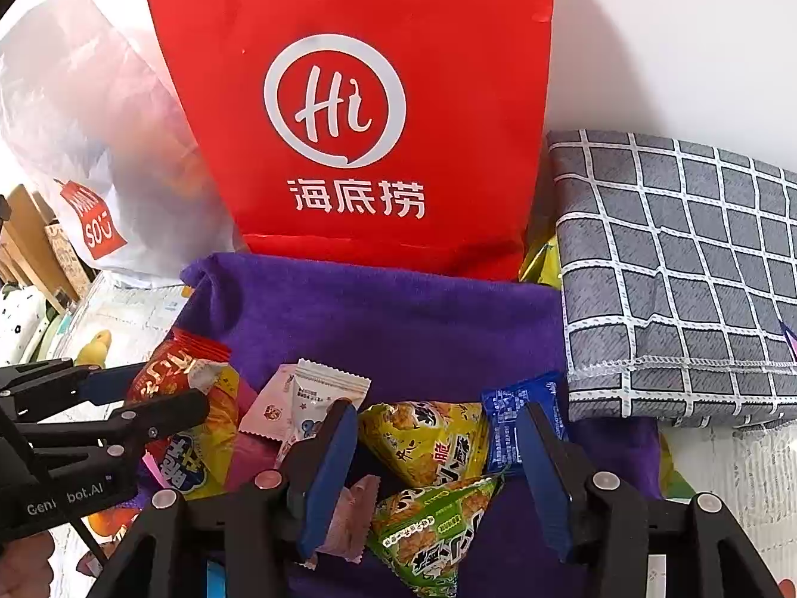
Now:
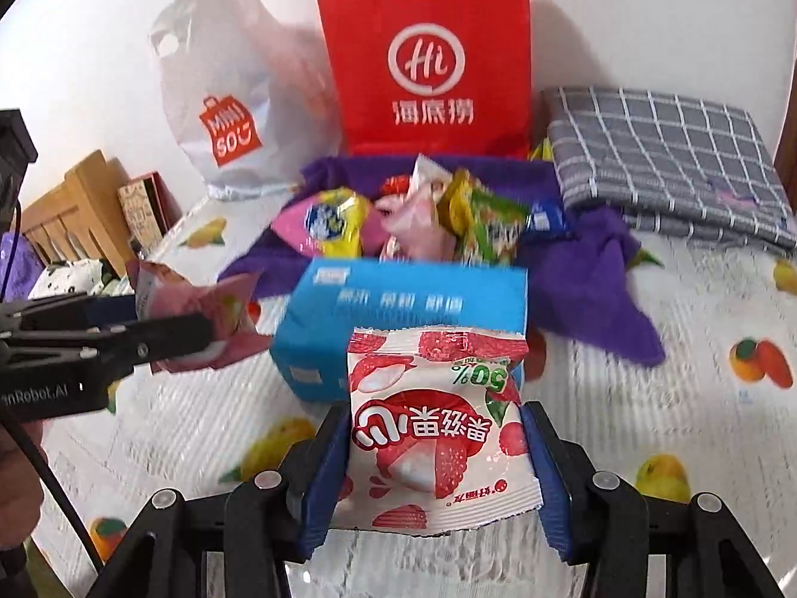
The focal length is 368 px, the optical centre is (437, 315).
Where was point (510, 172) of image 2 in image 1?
[487, 307]
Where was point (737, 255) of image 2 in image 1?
[789, 436]
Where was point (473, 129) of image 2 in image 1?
[425, 227]
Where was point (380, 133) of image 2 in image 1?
[278, 224]
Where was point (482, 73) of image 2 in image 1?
[437, 131]
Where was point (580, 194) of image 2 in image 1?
[602, 406]
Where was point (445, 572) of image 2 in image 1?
out of view
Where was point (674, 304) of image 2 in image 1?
hidden
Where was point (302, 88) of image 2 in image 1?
[165, 150]
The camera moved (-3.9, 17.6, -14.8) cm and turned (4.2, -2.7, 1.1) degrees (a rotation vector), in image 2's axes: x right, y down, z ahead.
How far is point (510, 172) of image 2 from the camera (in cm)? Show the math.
In image 1: (487, 307)
Lens distortion: too large to triangulate
Estimated depth ≈ 39.3 cm
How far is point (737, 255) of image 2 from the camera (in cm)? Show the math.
In image 1: (789, 436)
Lens distortion: too large to triangulate
Estimated depth ≈ 31.2 cm
